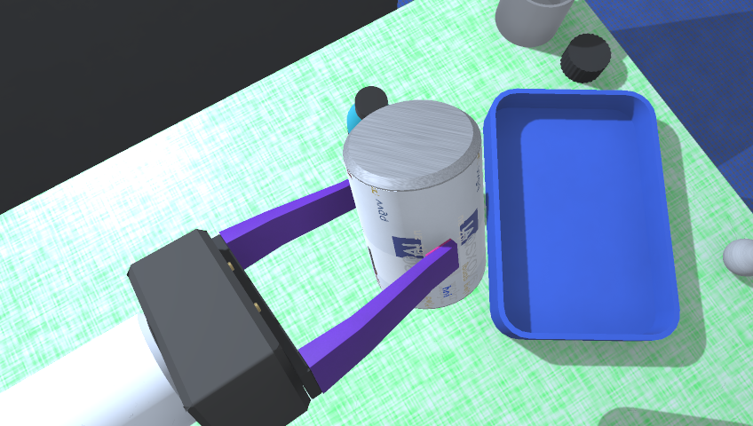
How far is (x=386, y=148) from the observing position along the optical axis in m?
0.281

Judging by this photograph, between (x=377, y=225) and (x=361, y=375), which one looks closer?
(x=377, y=225)

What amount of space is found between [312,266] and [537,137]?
294mm

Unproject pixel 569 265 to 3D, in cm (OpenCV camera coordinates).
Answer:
(20.8, 5.7, 58.2)

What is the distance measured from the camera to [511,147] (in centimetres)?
61.5

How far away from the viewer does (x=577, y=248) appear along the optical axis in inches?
23.09

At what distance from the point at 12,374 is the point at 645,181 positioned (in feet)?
2.290

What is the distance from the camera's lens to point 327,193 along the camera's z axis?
0.331m

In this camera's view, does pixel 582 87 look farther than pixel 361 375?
Yes

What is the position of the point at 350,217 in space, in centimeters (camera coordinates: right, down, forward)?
(-2.9, 0.5, 59.6)

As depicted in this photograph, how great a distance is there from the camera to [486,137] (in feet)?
1.987

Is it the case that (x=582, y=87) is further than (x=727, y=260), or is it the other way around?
(x=582, y=87)

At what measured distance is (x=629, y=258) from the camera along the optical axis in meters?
0.584

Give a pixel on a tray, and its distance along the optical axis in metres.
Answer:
(577, 217), 0.595 metres

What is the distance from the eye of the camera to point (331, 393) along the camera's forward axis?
55.0 cm

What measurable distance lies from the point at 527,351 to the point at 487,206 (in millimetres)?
158

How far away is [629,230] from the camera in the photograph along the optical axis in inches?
23.31

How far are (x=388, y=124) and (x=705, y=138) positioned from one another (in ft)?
4.978

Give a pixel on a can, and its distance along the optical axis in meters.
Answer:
(419, 192), 0.263 meters
